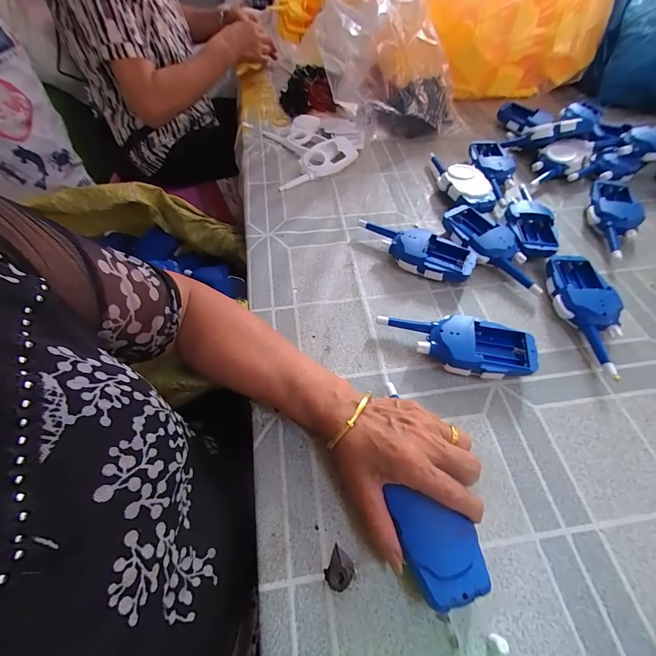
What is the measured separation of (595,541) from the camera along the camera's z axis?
26.2cm

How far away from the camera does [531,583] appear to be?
0.25 metres

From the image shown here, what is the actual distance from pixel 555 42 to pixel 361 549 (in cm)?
76.6

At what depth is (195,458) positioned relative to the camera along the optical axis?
0.28 meters

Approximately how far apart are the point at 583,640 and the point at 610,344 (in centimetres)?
27.8

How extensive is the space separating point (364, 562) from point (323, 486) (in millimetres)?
64

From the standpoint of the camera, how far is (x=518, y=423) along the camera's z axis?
31.6 cm

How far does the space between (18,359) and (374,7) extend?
498mm

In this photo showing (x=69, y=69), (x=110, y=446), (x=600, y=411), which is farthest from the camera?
(x=69, y=69)

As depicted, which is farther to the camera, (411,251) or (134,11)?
(134,11)

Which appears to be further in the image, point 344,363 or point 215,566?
point 344,363

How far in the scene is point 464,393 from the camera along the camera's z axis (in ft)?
1.09

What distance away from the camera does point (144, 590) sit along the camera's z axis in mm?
184

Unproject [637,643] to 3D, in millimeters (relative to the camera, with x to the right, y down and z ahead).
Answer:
(224, 228, 229)

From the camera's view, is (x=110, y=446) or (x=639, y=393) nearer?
(x=110, y=446)

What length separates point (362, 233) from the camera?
0.46m

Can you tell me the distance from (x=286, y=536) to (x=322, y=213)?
413 millimetres

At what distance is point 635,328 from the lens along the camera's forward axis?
36.1 cm

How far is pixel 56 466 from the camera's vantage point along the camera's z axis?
0.549 feet

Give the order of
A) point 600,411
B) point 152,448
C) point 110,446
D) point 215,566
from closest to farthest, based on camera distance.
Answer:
point 110,446
point 152,448
point 215,566
point 600,411

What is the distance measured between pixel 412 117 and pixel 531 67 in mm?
232

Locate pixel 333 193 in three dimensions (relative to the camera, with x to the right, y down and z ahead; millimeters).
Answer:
(10, -217, 509)

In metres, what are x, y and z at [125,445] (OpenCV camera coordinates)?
(-0.127, 0.074, 0.199)
